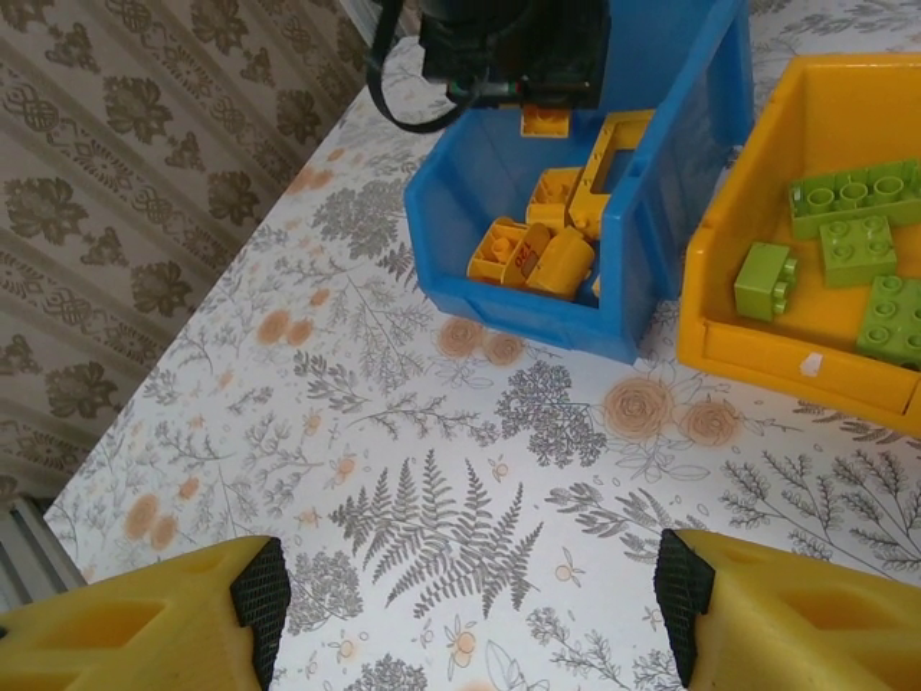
The small lime-green studded plastic brick at (x=766, y=279) — how long is it in centimetres? Round it.
Answer:
4
how wide the small lime-green studded plastic brick at (x=766, y=279) is in centimetres? Round it.
Answer:
3
Estimate depth: the small lime-green studded plastic brick at (x=766, y=279). [centimetres] Round it.
Answer:
30
For this image, determine the depth of the green lego at (x=858, y=252). [centimetres] Round it.
Answer:
30
